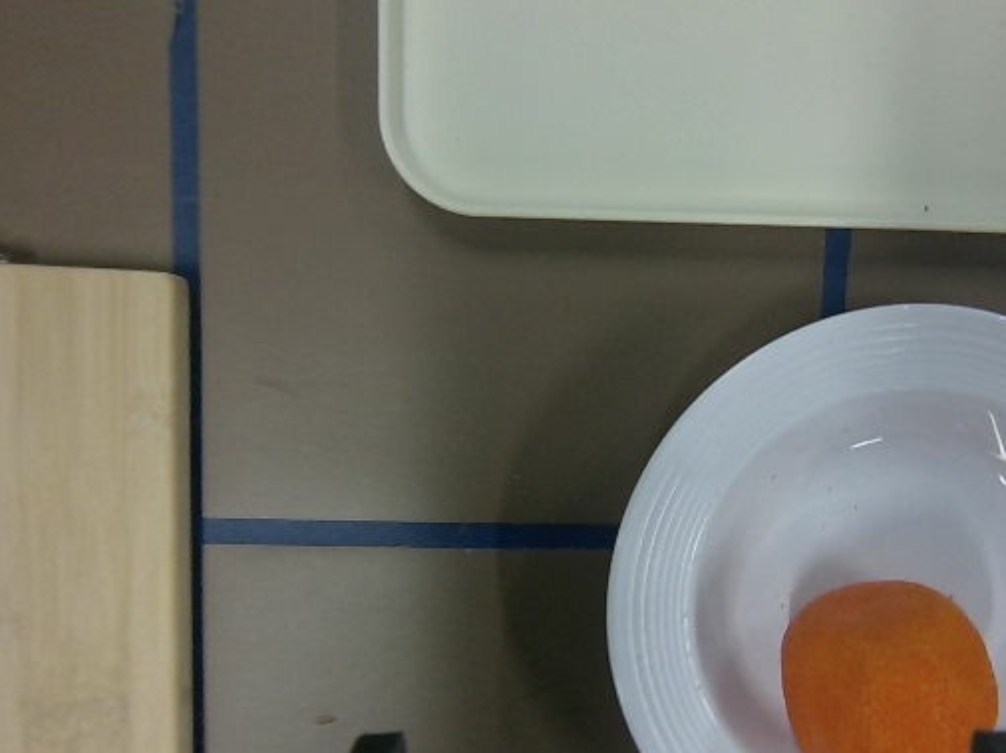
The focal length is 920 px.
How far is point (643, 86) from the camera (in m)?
0.349
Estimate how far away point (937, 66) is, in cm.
35.5
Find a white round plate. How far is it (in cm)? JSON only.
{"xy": [945, 448], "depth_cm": 35.6}
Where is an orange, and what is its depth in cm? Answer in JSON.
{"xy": [891, 692], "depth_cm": 30.5}
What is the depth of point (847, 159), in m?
0.356
